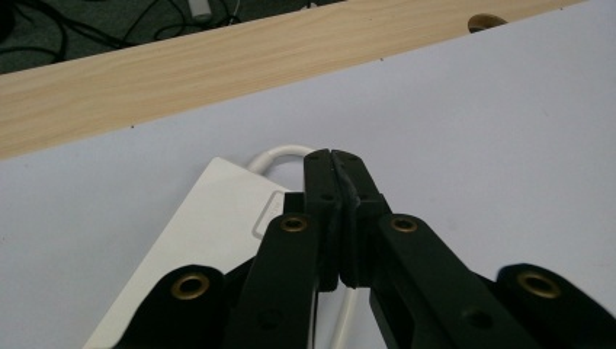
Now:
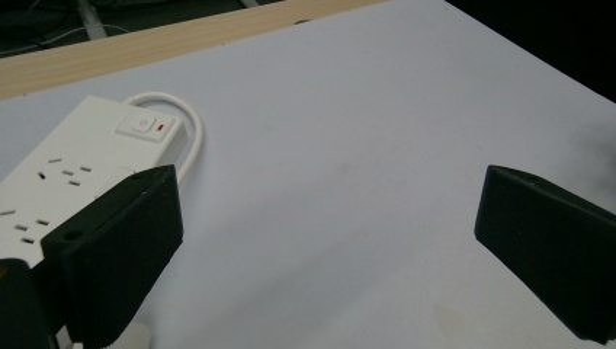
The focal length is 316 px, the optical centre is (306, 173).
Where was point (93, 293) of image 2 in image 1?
on the gripper
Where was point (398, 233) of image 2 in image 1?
out of view
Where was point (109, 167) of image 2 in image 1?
hidden
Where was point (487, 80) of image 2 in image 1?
out of view
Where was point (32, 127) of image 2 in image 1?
[140, 183]
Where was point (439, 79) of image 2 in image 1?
out of view
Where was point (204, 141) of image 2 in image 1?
hidden
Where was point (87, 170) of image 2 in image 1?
hidden
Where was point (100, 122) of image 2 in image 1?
[232, 212]
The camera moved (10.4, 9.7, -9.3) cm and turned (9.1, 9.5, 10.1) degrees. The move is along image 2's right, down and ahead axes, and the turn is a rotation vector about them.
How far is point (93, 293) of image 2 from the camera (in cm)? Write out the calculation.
In image 1: it moves with the camera, so can't triangulate
Depth by eye ≈ 5.8 cm
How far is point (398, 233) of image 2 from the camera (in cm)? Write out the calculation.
In image 1: out of view, so can't triangulate
Depth by eye ≈ 25.3 cm
